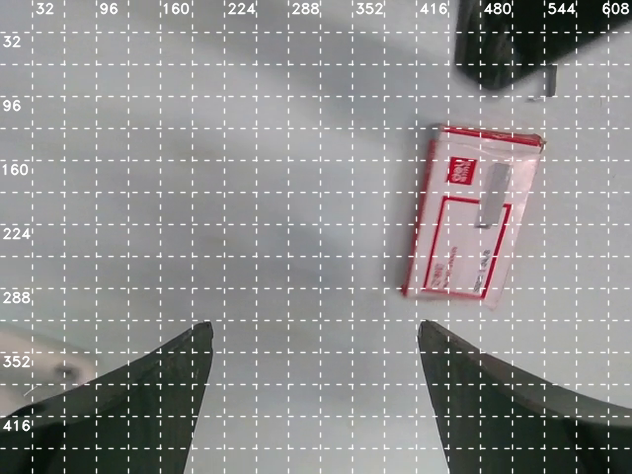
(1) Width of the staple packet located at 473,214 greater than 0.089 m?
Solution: No
